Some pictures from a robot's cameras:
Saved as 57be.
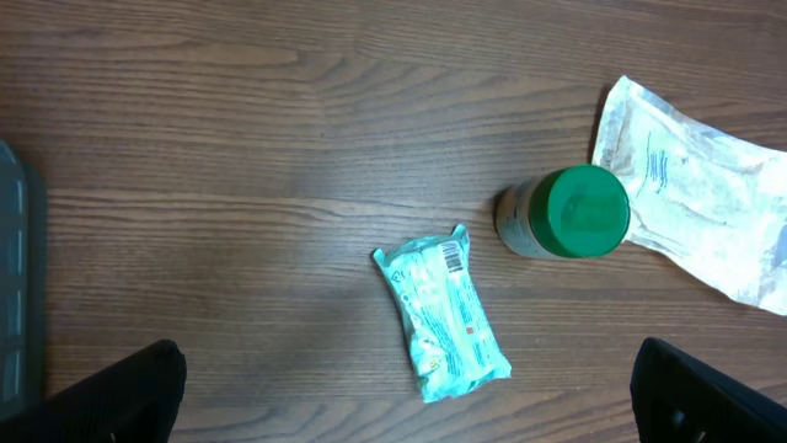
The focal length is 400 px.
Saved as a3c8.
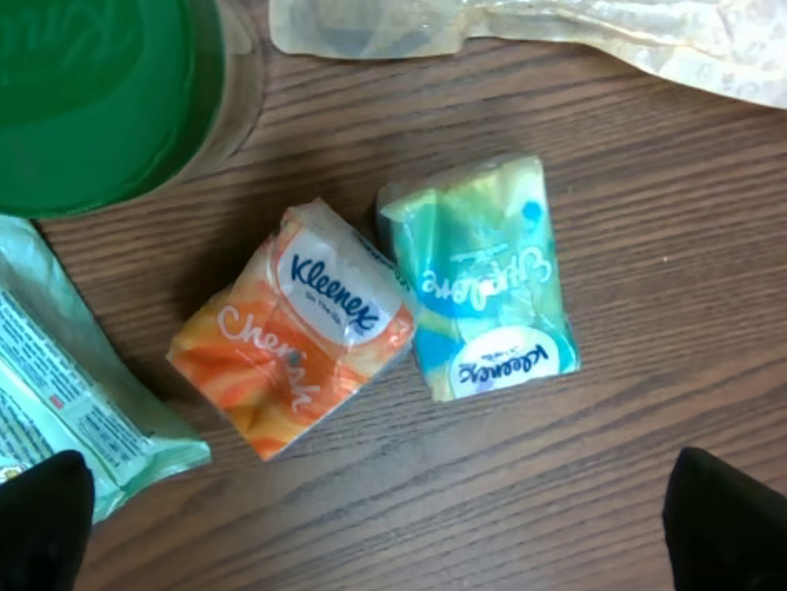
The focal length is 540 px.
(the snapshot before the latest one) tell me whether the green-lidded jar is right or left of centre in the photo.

right

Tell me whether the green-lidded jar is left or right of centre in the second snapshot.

left

